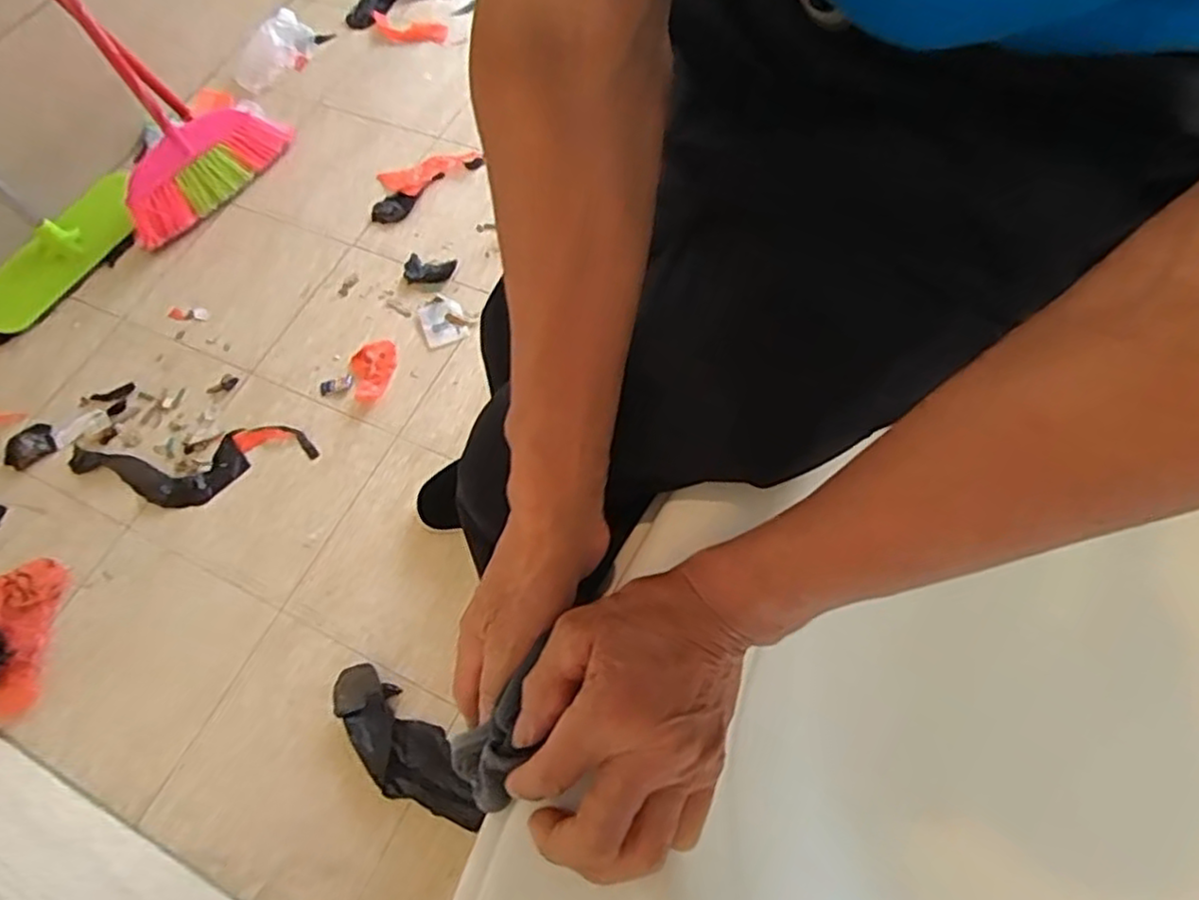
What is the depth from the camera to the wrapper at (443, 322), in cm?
116.5
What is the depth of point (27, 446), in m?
1.044
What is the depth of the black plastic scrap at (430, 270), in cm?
122.4
